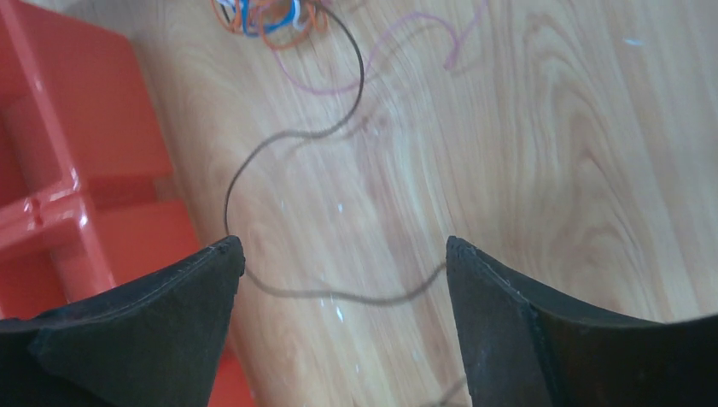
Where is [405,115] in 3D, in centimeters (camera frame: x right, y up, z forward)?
(2.7, 5.1, 21.1)

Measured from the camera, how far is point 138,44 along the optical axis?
0.25m

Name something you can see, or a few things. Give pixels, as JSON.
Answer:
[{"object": "long black cable", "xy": [289, 134]}]

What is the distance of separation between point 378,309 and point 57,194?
190mm

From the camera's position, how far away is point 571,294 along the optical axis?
200mm

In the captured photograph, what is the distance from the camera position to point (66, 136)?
0.19 m

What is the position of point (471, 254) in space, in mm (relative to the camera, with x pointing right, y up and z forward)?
(36, -16, 118)

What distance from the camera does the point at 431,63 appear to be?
20.4 centimetres

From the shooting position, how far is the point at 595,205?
191mm

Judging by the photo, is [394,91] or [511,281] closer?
[511,281]

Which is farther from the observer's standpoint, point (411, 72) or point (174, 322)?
point (411, 72)

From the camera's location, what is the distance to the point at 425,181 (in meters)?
0.21

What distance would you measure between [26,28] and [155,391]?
20.6cm

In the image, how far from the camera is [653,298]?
0.19 metres

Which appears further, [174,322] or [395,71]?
[395,71]

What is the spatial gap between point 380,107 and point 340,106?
2.5 cm

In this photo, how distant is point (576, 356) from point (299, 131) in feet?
0.65

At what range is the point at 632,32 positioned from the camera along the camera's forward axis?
17.7 centimetres
